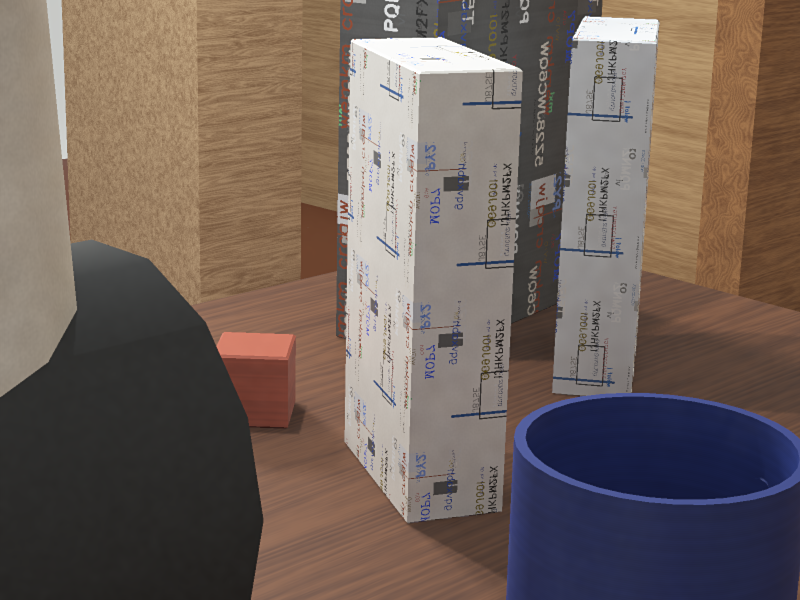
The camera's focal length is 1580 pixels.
What is the distance between the surface at (525, 132) and the box at (604, 204), measured point to point, in inches? Answer: 4.6 inches
Which one is more in the foreground, the surface at (125, 334) or the box at (604, 204)? Answer: the surface at (125, 334)
Camera-to-block at (262, 375) range, in inches? Answer: 27.1 inches
